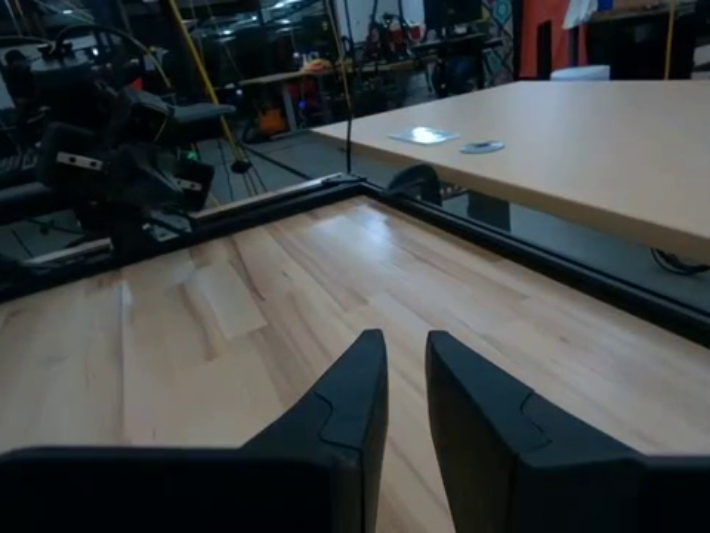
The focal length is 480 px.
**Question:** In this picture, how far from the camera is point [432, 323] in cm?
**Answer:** 40.6 cm

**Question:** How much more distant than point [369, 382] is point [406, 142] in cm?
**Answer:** 91.1 cm

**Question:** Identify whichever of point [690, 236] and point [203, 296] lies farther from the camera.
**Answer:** point [203, 296]

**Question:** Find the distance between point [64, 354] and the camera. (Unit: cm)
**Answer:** 46.4 cm

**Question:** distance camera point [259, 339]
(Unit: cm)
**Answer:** 42.9 cm

